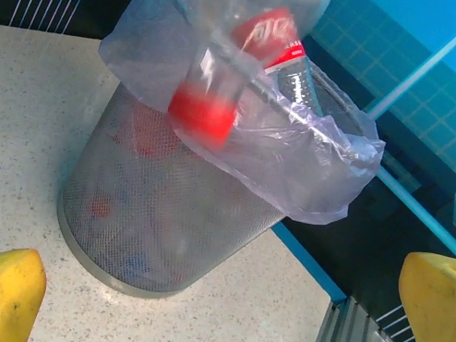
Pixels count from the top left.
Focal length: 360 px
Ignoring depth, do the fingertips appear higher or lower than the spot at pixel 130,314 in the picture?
Higher

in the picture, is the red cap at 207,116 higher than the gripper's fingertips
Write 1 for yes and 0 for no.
1

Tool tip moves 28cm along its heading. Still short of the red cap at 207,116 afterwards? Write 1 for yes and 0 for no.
0

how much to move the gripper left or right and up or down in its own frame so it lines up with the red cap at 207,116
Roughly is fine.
Left 1cm; down 2cm

